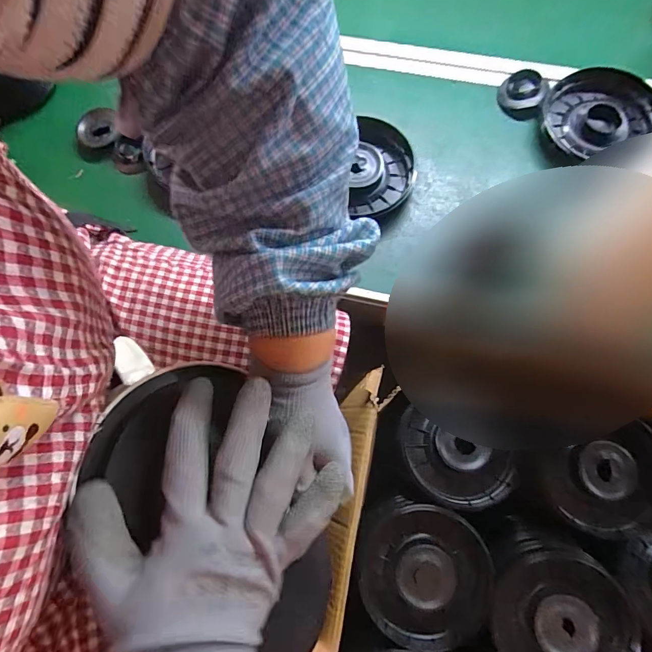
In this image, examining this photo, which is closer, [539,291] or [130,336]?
[130,336]

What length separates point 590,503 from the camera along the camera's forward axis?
0.434 m

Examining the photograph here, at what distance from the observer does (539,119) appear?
0.501 m

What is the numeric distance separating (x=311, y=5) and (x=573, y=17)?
41.20 inches

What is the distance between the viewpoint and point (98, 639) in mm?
259

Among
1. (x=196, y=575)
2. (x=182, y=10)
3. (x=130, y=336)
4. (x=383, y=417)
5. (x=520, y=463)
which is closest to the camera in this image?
(x=182, y=10)

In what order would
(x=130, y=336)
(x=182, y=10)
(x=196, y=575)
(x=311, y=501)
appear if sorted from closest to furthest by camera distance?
(x=182, y=10), (x=196, y=575), (x=311, y=501), (x=130, y=336)

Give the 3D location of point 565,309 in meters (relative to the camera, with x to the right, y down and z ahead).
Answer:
(0.254, -0.017, 0.417)

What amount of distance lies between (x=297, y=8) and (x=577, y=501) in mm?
518

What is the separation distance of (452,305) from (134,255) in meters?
0.324

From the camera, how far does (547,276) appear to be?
404 millimetres

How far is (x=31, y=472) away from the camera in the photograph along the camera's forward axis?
0.179 meters

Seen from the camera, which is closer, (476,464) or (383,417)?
(476,464)

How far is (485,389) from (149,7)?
0.448 meters

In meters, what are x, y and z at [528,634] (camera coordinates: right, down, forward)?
(0.217, 0.330, 0.406)

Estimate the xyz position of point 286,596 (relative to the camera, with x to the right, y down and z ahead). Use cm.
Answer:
(-4.1, 28.8, 41.1)

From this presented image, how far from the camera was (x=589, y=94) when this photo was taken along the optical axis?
0.487 metres

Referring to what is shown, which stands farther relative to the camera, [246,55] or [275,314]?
[275,314]

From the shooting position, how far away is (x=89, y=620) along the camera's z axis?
0.266 meters

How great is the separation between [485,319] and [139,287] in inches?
13.83

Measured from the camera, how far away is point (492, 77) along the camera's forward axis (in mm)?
517

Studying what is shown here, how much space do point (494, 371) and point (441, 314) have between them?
0.334ft

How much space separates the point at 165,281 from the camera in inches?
14.03
